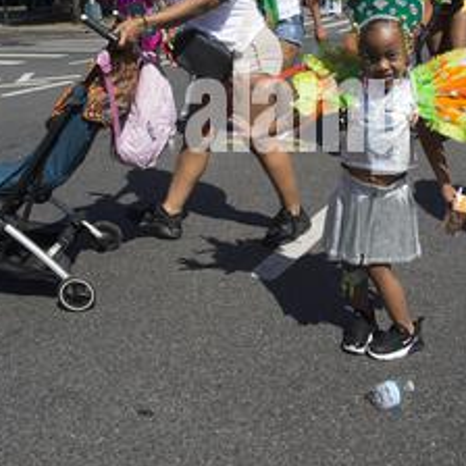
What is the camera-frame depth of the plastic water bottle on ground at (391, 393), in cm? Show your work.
Edge pixels: (368, 392), (413, 392)
Physical size parallel to the image plane: about 16.1 cm
Size in the image = 413 - 368 = 45 px
Focal length: about 750 px
Distance from the camera = focal length * physical size / size in the image = 750 * 16.1 / 45 = 268.3 cm
